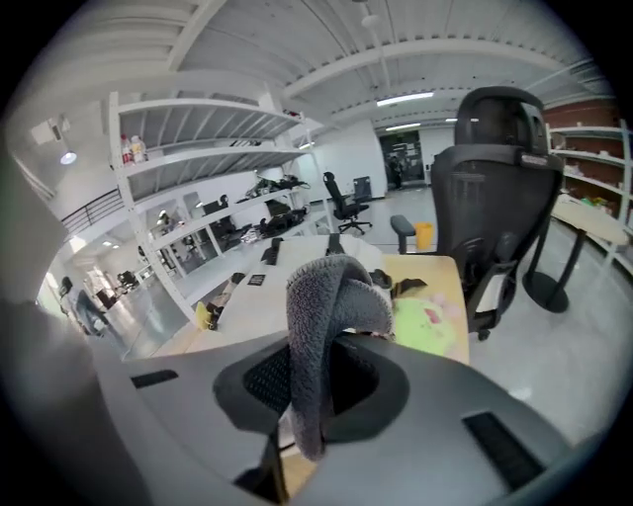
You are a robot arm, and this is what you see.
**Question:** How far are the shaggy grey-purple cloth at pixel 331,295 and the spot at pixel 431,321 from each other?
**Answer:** 18.7 centimetres

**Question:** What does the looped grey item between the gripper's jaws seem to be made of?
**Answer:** Fuzzy fabric

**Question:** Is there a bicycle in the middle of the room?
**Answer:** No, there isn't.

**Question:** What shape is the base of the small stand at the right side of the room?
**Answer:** Round, like a disc

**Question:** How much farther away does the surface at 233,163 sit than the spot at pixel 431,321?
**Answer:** 102.9 centimetres

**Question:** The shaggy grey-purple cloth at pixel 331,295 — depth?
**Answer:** 8.0 centimetres

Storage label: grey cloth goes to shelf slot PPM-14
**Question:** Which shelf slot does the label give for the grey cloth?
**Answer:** PPM-14

